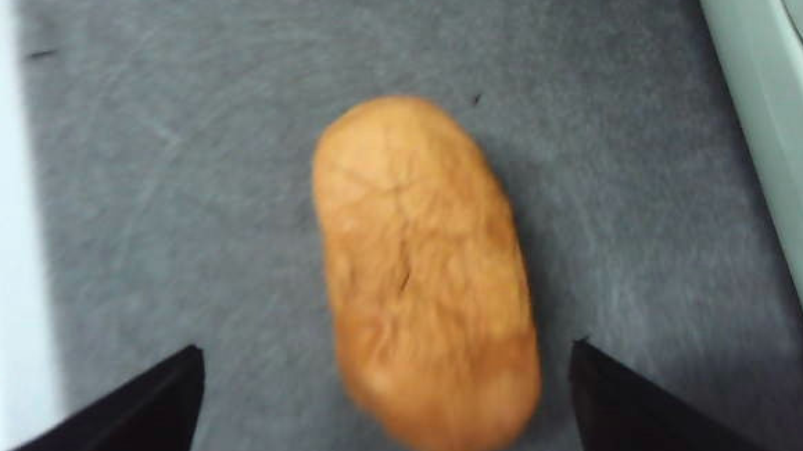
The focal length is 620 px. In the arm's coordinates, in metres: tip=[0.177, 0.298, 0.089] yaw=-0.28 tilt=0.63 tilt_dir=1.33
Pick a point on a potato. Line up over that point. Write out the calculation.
Potato: pixel (423, 274)
Going straight down, the gripper lands at: (392, 366)
Offset right in the picture ≈ 0.008 m
Offset up in the picture ≈ 0.021 m
Picture right, in the arm's axes = (cos(yaw), sin(yaw)) = (cos(-0.28), sin(-0.28)) = (0.961, -0.276)
Picture up, in the arm's axes = (-sin(yaw), cos(yaw)) = (0.276, 0.961)
Move = offset right × picture right + offset up × picture up = 0.008 × (0.961, -0.276) + 0.021 × (0.276, 0.961) = (0.013, 0.018) m
New position = tip + move = (0.177, 0.298) + (0.013, 0.018) = (0.190, 0.316) m
Distance to move = √(0.013² + 0.018²) = 0.022 m
Lined up before the move (within 0.02 m)? 0.022 ≥ 0.02, so no
